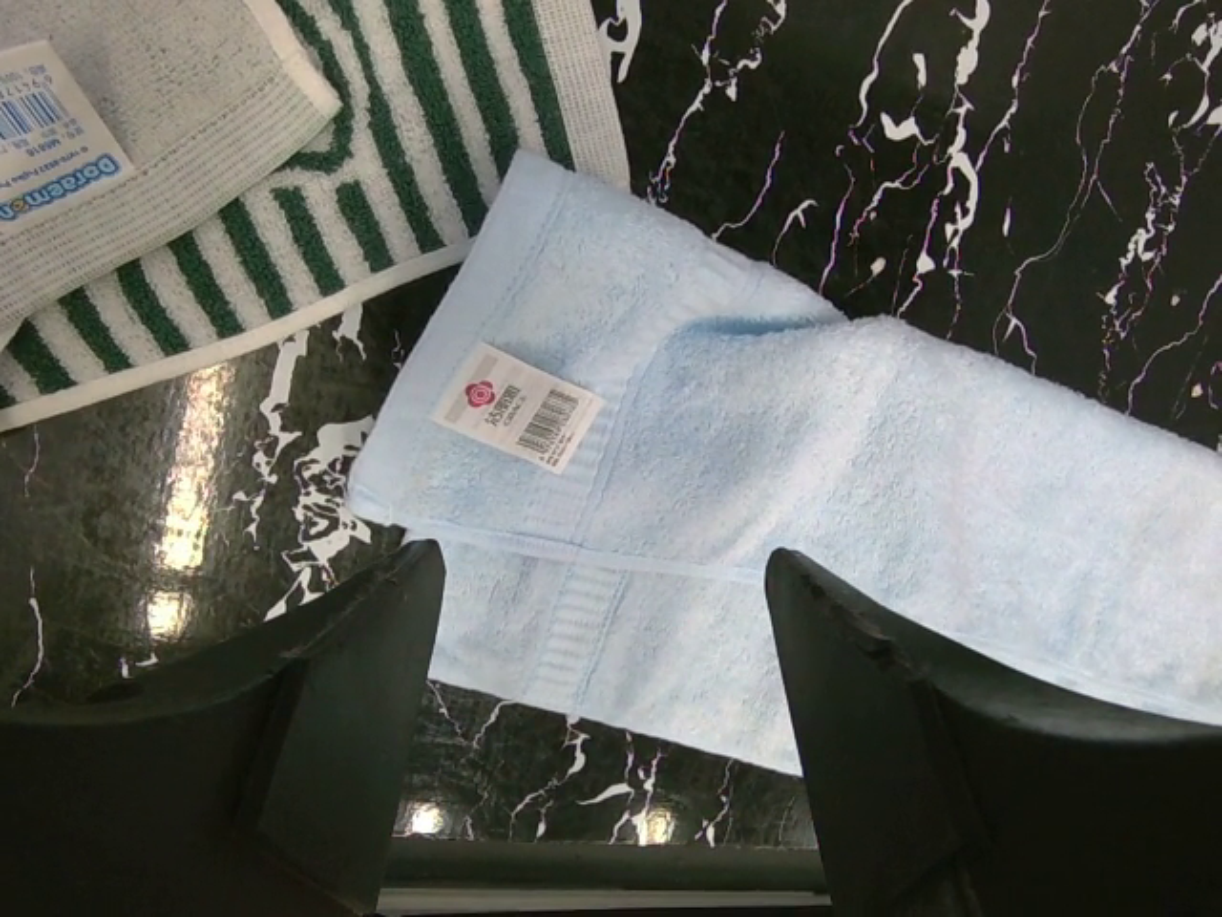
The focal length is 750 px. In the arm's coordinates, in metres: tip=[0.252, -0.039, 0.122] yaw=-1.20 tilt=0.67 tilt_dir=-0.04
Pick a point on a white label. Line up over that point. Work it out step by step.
White label: pixel (503, 402)
Where the gripper would land: (515, 448)
Offset right in the picture ≈ -0.004 m
Offset up in the picture ≈ 0.017 m
Picture right, in the arm's axes = (cos(yaw), sin(yaw)) = (cos(-1.20), sin(-1.20)) = (0.362, -0.932)
Picture up, in the arm's axes = (-sin(yaw), cos(yaw)) = (0.932, 0.362)
Move = offset right × picture right + offset up × picture up = -0.004 × (0.362, -0.932) + 0.017 × (0.932, 0.362) = (0.014, 0.010) m
Goal = tip + move = (0.252, -0.039) + (0.014, 0.010) = (0.266, -0.029) m
Length of the move = √(0.014² + 0.010²) = 0.017 m
Lined up to begin with (within 0.02 m)? 0.017 < 0.02, so yes
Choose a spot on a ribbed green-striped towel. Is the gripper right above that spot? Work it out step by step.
Ribbed green-striped towel: pixel (447, 85)
Where the gripper would land: (515, 448)
Offset right in the picture ≈ -0.016 m
Offset up in the picture ≈ 0.108 m
Picture right, in the arm's axes = (cos(yaw), sin(yaw)) = (cos(-1.20), sin(-1.20)) = (0.362, -0.932)
Picture up, in the arm's axes = (-sin(yaw), cos(yaw)) = (0.932, 0.362)
Move = offset right × picture right + offset up × picture up = -0.016 × (0.362, -0.932) + 0.108 × (0.932, 0.362) = (0.095, 0.054) m
Goal = tip + move = (0.252, -0.039) + (0.095, 0.054) = (0.347, 0.015) m
Length of the move = √(0.095² + 0.054²) = 0.109 m
Lined up (within 0.02 m)? 0.109 ≥ 0.02, so no
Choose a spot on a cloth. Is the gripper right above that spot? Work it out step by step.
Cloth: pixel (1033, 524)
Where the gripper would land: (515, 448)
Offset right in the picture ≈ 0.226 m
Offset up in the picture ≈ -0.048 m
Picture right, in the arm's axes = (cos(yaw), sin(yaw)) = (cos(-1.20), sin(-1.20)) = (0.362, -0.932)
Picture up, in the arm's axes = (-sin(yaw), cos(yaw)) = (0.932, 0.362)
Move = offset right × picture right + offset up × picture up = 0.226 × (0.362, -0.932) + (-0.048) × (0.932, 0.362) = (0.037, -0.228) m
Goal = tip + move = (0.252, -0.039) + (0.037, -0.228) = (0.289, -0.267) m
Length of the move = √(0.037² + (-0.228)²) = 0.231 m
Lined up (within 0.02 m)? 0.231 ≥ 0.02, so no
